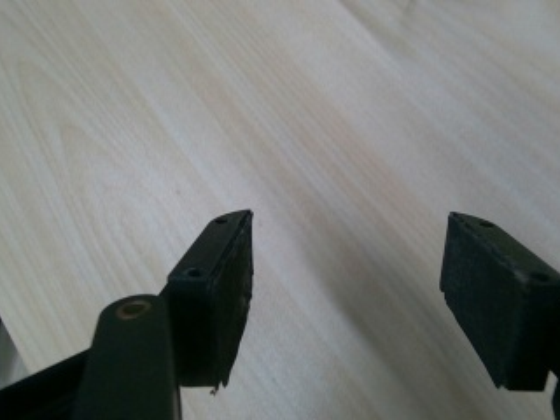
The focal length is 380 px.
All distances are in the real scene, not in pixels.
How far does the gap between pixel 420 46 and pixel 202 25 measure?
0.302 ft

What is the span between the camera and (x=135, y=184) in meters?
0.164

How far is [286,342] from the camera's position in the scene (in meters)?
0.139

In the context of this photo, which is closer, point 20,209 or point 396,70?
point 396,70

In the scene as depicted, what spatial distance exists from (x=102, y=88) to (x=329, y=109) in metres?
0.103

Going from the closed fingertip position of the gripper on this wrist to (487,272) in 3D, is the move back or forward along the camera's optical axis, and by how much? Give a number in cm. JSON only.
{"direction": "back", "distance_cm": 3.5}

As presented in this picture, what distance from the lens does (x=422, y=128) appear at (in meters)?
0.135

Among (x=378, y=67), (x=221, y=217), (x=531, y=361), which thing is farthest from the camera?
(x=378, y=67)

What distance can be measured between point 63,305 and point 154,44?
118mm

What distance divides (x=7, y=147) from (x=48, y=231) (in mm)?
47

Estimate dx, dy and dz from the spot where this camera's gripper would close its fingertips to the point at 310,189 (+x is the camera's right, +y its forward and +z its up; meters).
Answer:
(-0.006, 0.032, 0.014)

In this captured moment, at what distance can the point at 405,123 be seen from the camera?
0.137 m

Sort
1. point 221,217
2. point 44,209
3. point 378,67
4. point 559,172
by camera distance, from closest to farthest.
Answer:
point 221,217 → point 559,172 → point 378,67 → point 44,209

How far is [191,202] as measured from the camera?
0.156 m

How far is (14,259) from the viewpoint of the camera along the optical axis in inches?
6.87

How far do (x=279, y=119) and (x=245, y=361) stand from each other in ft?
0.304

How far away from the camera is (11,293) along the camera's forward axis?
172 mm

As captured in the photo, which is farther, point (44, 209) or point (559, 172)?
point (44, 209)

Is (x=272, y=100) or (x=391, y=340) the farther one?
(x=272, y=100)

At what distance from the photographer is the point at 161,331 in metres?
0.062

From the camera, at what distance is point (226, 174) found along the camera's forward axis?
0.154 metres

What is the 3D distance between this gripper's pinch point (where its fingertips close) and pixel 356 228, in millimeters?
28

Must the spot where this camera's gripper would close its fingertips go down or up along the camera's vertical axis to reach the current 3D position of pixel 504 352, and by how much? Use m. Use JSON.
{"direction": "down", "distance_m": 0.021}

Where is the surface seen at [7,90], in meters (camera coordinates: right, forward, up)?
(-0.127, 0.188, 0.056)

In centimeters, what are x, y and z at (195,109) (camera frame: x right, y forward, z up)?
(-3.5, 16.1, 4.2)

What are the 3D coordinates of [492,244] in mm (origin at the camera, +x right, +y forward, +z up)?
(45, 76, -7)
